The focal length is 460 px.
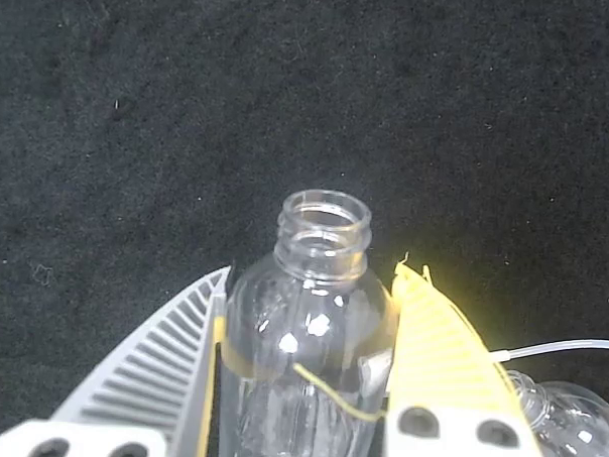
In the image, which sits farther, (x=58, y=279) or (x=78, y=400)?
(x=58, y=279)

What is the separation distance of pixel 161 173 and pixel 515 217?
5.62 inches

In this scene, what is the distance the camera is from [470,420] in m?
0.08

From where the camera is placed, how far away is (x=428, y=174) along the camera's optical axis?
0.603 feet

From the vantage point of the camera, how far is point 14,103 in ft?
0.56

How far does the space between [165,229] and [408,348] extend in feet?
0.37

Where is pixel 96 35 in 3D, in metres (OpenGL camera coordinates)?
(-0.078, 0.072, -0.170)

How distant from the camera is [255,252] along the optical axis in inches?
7.20

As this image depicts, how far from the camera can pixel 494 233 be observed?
0.617 feet

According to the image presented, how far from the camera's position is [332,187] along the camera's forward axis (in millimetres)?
182

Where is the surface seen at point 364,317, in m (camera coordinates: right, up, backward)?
(0.015, -0.022, -0.114)

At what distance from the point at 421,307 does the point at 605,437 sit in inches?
3.88

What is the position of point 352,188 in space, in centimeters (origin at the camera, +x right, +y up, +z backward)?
(1.9, 1.6, -18.2)

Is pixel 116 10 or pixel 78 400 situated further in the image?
pixel 116 10

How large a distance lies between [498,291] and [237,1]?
155 mm

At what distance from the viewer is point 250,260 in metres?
0.18

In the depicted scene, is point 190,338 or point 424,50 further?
point 424,50

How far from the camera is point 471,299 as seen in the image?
0.19 meters

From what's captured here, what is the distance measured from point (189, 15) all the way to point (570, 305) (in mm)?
192

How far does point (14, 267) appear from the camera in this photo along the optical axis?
17.8 cm

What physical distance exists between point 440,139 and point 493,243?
0.05m
